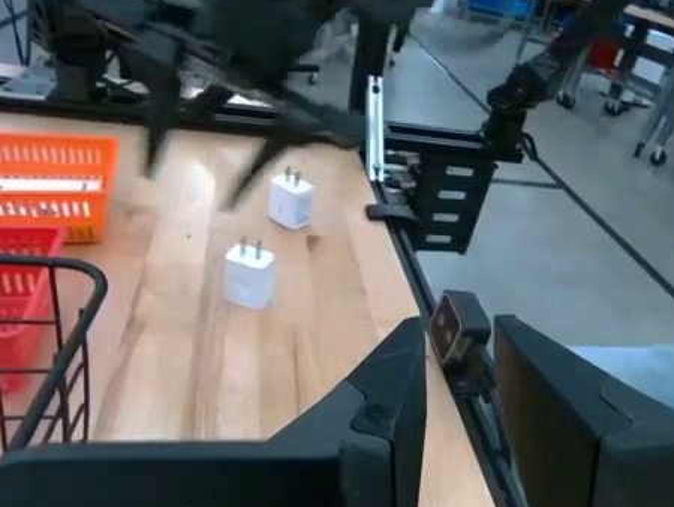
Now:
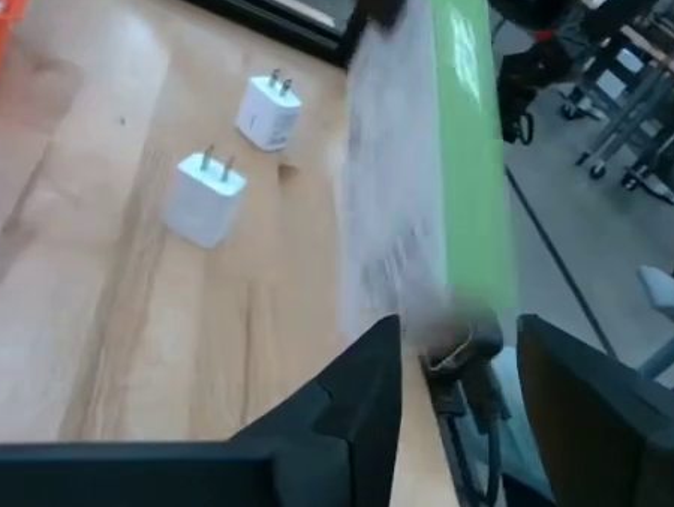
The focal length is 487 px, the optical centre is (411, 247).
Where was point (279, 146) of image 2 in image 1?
[304, 223]
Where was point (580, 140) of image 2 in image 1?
[632, 131]
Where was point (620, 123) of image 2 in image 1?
[667, 104]
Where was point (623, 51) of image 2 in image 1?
[652, 33]
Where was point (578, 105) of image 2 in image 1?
[621, 99]
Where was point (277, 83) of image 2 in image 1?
[291, 176]
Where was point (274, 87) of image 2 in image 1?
[289, 180]
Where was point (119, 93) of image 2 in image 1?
[183, 217]
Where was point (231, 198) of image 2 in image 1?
[267, 270]
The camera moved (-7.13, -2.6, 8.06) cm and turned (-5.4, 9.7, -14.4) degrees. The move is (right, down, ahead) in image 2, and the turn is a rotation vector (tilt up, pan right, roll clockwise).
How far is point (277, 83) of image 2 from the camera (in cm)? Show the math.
Match in image 1: (291, 176)
Lens distortion: small
With the camera's turn undone = (291, 176) rotated by (5.4, -9.7, 14.4) degrees = (226, 82)
Parallax in x = 226 - 277 = -51 px
Pixels from centre = 226 - 411 = -185 px
Depth = (focal length * move right - pixels from centre * move ahead) / parallax = (487 * (-7.13) - (-185) * 8.06) / (-51) = (-3472.31 - (-1491.1)) / (-51) = -1981.21 / (-51) = 38.8 cm
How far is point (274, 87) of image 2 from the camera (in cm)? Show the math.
Match in image 1: (289, 180)
Lens distortion: small
With the camera's turn undone = (289, 180) rotated by (5.4, -9.7, 14.4) degrees = (223, 86)
Parallax in x = 223 - 274 = -51 px
Pixels from centre = 223 - 411 = -188 px
Depth = (focal length * move right - pixels from centre * move ahead) / parallax = (487 * (-7.13) - (-188) * 8.06) / (-51) = (-3472.31 - (-1515.28)) / (-51) = -1957.03 / (-51) = 38.4 cm
